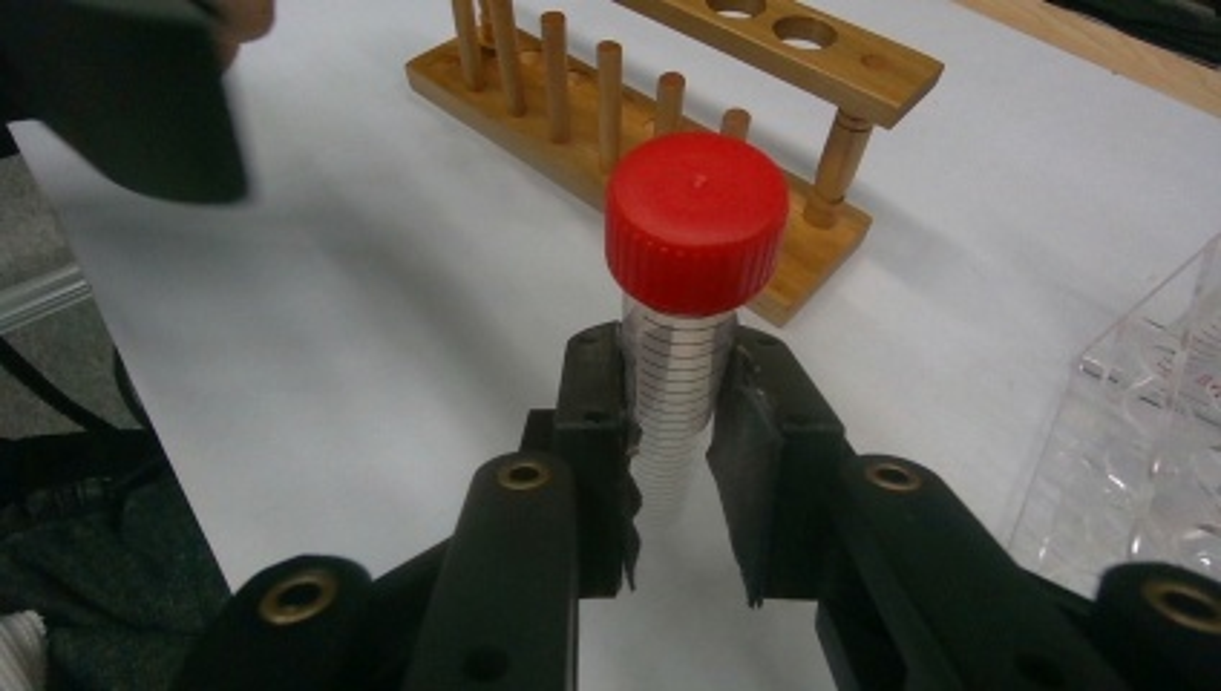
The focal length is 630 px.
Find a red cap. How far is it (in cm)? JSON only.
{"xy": [698, 191], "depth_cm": 5.6}
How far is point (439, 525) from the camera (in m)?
0.202
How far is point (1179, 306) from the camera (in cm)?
26.0
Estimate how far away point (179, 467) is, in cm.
21.1
